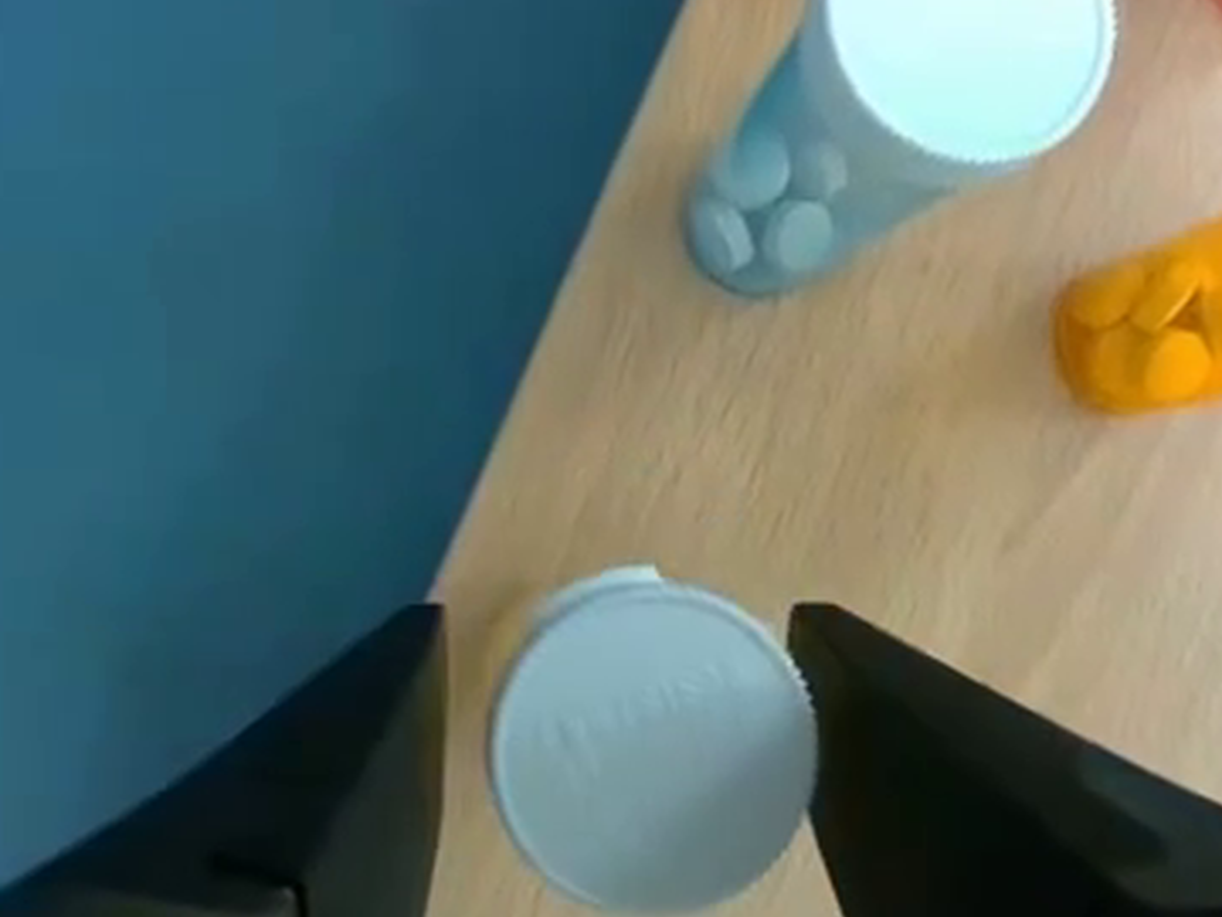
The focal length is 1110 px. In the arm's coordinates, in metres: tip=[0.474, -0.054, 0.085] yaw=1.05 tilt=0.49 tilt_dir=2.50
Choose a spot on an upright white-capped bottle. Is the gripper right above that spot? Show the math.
Upright white-capped bottle: pixel (650, 745)
Going straight down, the gripper lands at: (646, 666)
Error right in the picture ≈ -0.004 m
Error up in the picture ≈ -0.006 m
Picture right, in the arm's axes = (cos(yaw), sin(yaw)) = (cos(1.05), sin(1.05)) = (0.498, 0.867)
Picture up, in the arm's axes = (-sin(yaw), cos(yaw)) = (-0.867, 0.498)
Move = error right × picture right + error up × picture up = -0.004 × (0.498, 0.867) + (-0.006) × (-0.867, 0.498) = (0.003, -0.006) m
Goal = tip + move = (0.474, -0.054) + (0.003, -0.006) = (0.477, -0.060) m
Distance to move = √(0.003² + (-0.006)²) = 0.007 m
Lined up (within 0.02 m)? 0.007 < 0.02, so yes
